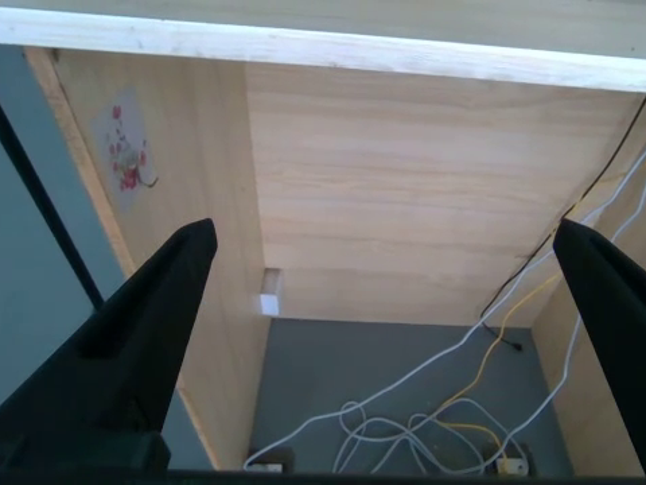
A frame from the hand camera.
What's the camera's distance to the point at <384, 445>? (Unit: mm) Number only. -> 1002
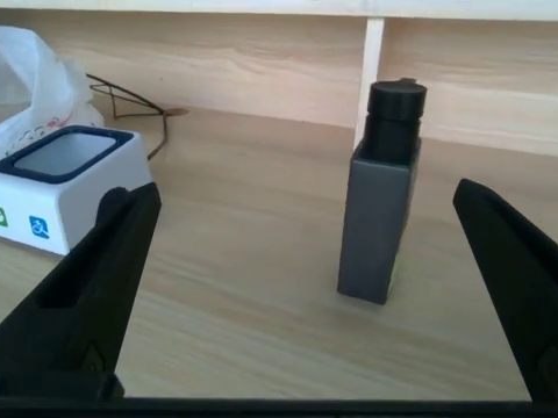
What's the camera's distance to the point at <517, 289>? (Unit: mm) Number only. -> 87
